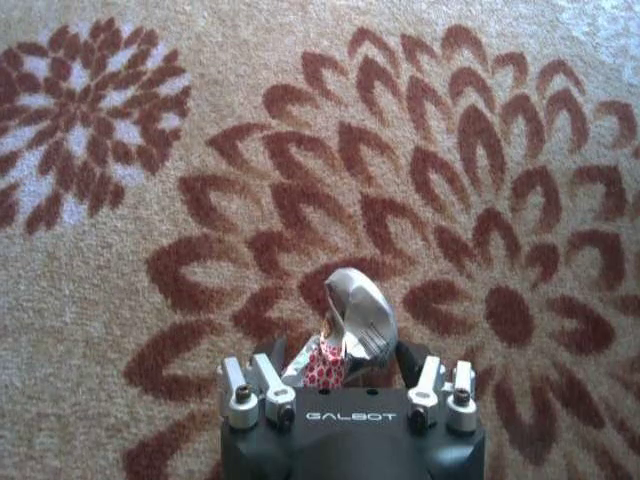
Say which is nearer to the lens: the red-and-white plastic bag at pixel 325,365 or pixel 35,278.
the red-and-white plastic bag at pixel 325,365

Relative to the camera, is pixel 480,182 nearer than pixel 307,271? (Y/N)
N

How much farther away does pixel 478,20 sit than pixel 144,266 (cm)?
about 16.5 cm

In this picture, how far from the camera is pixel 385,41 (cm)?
about 38.4 cm

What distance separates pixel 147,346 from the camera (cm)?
about 22.7 cm

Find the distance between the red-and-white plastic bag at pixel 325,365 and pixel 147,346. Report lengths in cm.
about 12.8 cm

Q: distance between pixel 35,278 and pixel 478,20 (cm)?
about 50.5 cm

